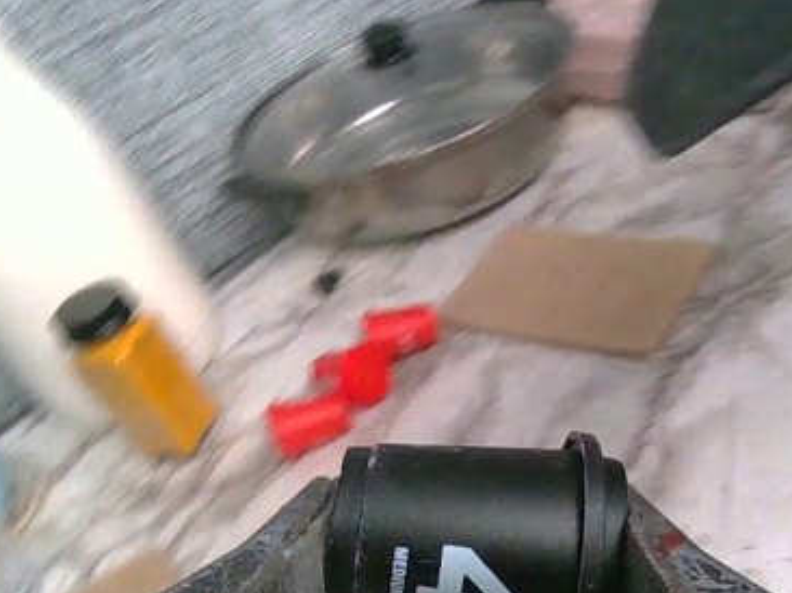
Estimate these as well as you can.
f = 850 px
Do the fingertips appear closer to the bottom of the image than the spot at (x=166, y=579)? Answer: No.
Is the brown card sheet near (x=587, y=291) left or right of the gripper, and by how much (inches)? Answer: 2.6 inches right to line up with the brown card sheet near (x=587, y=291).
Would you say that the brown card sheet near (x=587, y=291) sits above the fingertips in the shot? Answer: Yes.
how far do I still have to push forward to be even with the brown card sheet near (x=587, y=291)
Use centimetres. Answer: 29.3 centimetres from the fingertips.
